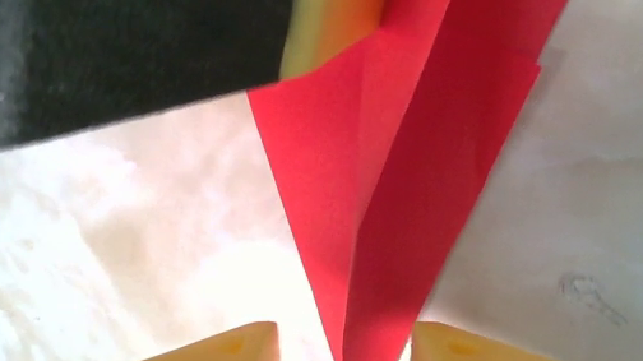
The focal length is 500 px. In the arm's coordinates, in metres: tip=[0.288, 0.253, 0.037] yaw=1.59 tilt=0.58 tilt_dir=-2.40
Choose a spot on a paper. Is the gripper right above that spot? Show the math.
Paper: at (407, 203)
Going straight down, the gripper lands at: (388, 305)
Offset right in the image ≈ 0.004 m
Offset up in the image ≈ 0.024 m
Image right, in the arm's axes = (cos(yaw), sin(yaw)) = (cos(1.59), sin(1.59)) = (-0.019, 1.000)
Image up, in the arm's axes = (-sin(yaw), cos(yaw)) = (-1.000, -0.019)
Move = offset right × image right + offset up × image up = 0.004 × (-0.019, 1.000) + 0.024 × (-1.000, -0.019) = (-0.024, 0.004) m
Goal = tip + move = (0.288, 0.253) + (-0.024, 0.004) = (0.264, 0.257) m
Length of the move = √((-0.024)² + 0.004²) = 0.024 m
Lined up (within 0.02 m)? 0.024 ≥ 0.02, so no
